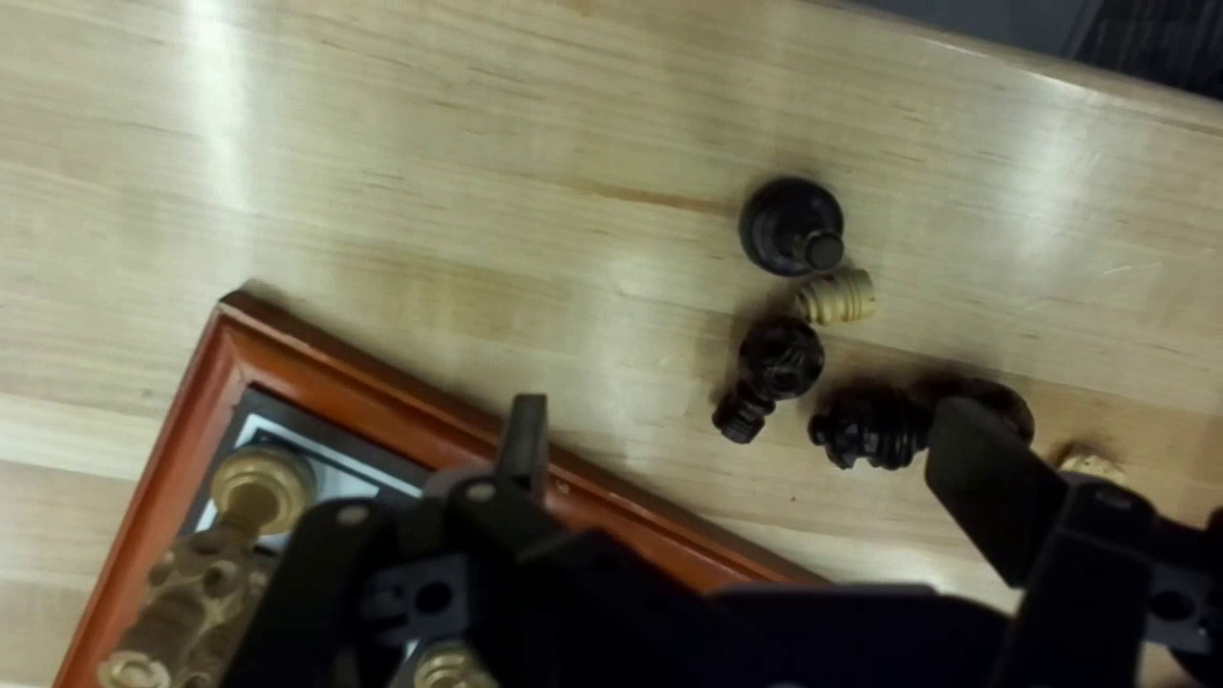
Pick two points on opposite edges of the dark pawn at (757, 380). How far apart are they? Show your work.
Real size ≈ 4.7 cm
Opposite edges: (714, 424), (810, 328)
Size in the image = √((810 - 714)² + (424 - 328)²) = 136 px
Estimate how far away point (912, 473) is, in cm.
26.5
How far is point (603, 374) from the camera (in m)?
0.24
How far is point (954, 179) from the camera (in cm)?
22.3
